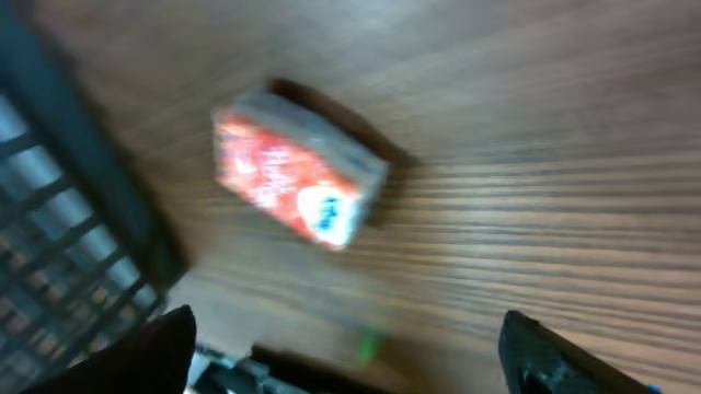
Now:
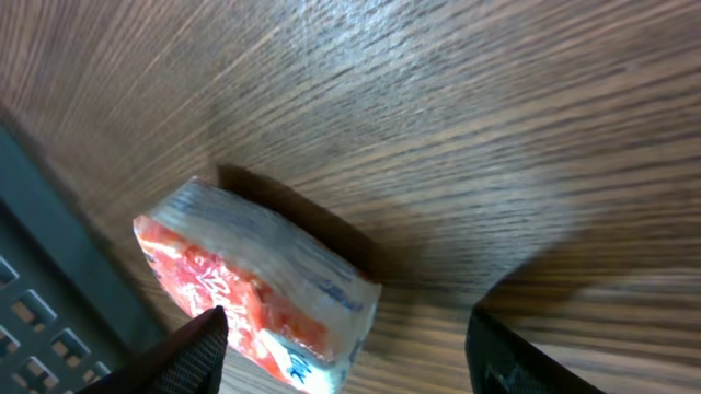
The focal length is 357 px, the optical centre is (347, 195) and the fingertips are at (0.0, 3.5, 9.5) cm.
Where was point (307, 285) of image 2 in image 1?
[343, 156]
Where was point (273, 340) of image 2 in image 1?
[311, 196]
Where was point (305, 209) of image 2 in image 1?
[336, 111]
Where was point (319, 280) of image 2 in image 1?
[350, 155]
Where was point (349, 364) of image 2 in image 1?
[365, 212]
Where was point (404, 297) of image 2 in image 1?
[399, 174]
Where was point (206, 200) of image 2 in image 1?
[267, 101]
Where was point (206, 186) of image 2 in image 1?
[266, 92]
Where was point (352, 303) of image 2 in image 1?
[370, 170]
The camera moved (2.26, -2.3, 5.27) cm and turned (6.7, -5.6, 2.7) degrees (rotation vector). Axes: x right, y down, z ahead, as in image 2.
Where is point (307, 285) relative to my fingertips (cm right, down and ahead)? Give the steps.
Match in image 1: (343, 156)
Lens distortion: small
Without the rotation = (343, 156) rotated by (-6.7, 5.6, -2.7) degrees = (377, 197)
Shift in y = 197 - 285 = -88 px
Pixels from centre = 197 - 195 = 2 px
Depth = (focal length · move down - pixels from centre · move ahead) / shift = (357 · (-2.3) - 2 · 5.27) / (-88) = (-821.1 - 10.54) / (-88) = -831.64 / (-88) = 9.5 cm
Right of the camera = (x - centre x) · depth / focal length = (307 - 347) · 9.5 / 357 = -1.1 cm
Down from the camera = (y - centre y) · depth / focal length = (285 - 195) · 9.5 / 357 = 2.4 cm
Offset = (right, down, depth) - fingertips = (-1.1, 2.4, 9.5) - (0.0, 3.5, 9.5) = (-1.1, -1.1, 0.0) cm
Between the fingers? maybe
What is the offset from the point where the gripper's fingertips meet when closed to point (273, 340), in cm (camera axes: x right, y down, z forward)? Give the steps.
Match in image 1: (311, 196)
Lens distortion: small
Without the rotation = (311, 196) rotated by (-6.7, 5.6, -2.7) degrees = (347, 239)
Shift in y = 239 - 340 = -101 px
Pixels from centre = 239 - 195 = 44 px
Depth = (focal length · move down - pixels from centre · move ahead) / shift = (357 · (-2.3) - 44 · 5.27) / (-101) = (-821.1 - 231.88) / (-101) = -1052.98 / (-101) = 10.4 cm
Right of the camera = (x - centre x) · depth / focal length = (273 - 347) · 10.4 / 357 = -2.2 cm
Down from the camera = (y - centre y) · depth / focal length = (340 - 195) · 10.4 / 357 = 4.2 cm
Offset = (right, down, depth) - fingertips = (-2.2, 4.2, 10.4) - (0.0, 3.5, 9.5) = (-2.2, 0.7, 0.9) cm
Between the fingers? maybe
